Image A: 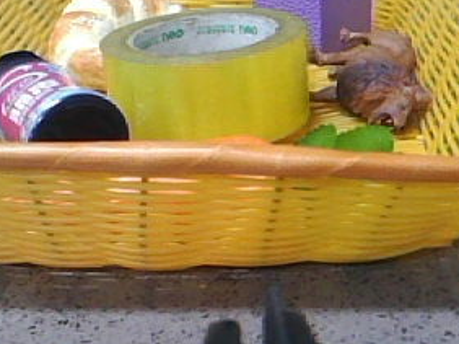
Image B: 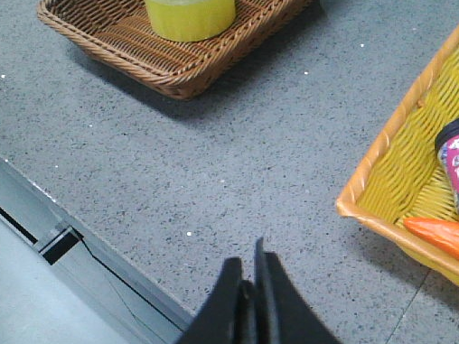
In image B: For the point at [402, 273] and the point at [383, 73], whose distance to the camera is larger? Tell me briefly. I think the point at [383, 73].
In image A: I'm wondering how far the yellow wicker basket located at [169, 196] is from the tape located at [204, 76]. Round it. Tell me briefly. Roughly 12 centimetres.
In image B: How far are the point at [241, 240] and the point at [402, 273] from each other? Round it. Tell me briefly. Somewhere around 13 centimetres.
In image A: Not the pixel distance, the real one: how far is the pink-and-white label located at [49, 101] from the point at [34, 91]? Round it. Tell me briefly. About 2 centimetres, straight-line.
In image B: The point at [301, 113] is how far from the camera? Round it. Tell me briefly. Roughly 47 centimetres.
